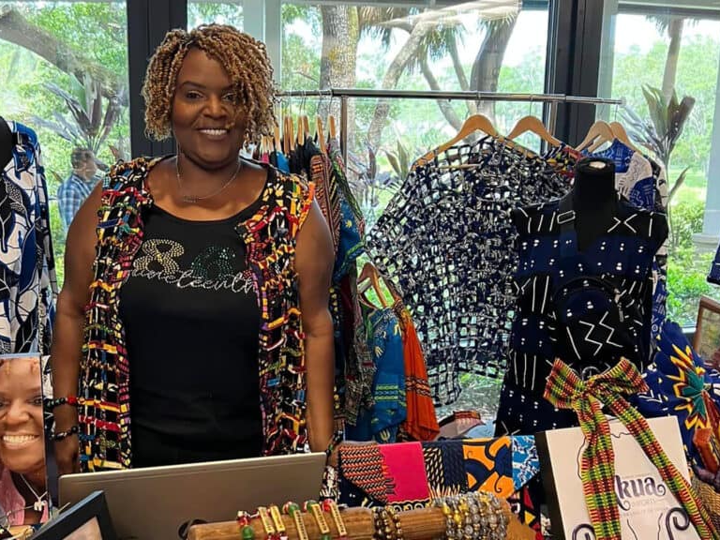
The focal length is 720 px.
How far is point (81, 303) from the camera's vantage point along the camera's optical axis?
131 cm

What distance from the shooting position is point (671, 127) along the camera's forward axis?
286 cm

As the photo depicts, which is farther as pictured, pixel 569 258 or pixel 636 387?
pixel 569 258

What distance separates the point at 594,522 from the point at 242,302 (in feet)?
2.12

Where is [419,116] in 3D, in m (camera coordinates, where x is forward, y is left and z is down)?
(2.67, -0.22, -0.56)

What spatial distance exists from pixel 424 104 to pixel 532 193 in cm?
68

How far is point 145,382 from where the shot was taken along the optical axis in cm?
128

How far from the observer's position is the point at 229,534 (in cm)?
78

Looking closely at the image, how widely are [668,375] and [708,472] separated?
0.32 m

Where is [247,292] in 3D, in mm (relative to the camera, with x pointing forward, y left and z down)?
(1251, 194, 38)

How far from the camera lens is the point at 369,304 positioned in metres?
1.90

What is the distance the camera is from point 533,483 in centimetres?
106

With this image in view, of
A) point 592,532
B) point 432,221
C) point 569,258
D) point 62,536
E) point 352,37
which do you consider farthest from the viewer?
point 352,37

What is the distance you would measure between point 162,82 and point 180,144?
0.37ft

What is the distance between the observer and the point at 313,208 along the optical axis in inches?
52.6

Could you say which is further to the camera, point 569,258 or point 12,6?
point 12,6

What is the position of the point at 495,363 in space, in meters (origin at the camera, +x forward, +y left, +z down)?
(2.21, -0.41, 0.28)

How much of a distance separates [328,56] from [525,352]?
1.44 metres

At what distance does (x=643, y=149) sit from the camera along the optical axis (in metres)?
2.86

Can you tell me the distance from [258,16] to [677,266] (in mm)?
1894

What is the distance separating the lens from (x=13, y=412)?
905 mm

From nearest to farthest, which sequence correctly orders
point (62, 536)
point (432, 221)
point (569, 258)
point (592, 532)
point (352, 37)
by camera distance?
point (62, 536), point (592, 532), point (569, 258), point (432, 221), point (352, 37)

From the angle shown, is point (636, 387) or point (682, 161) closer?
point (636, 387)
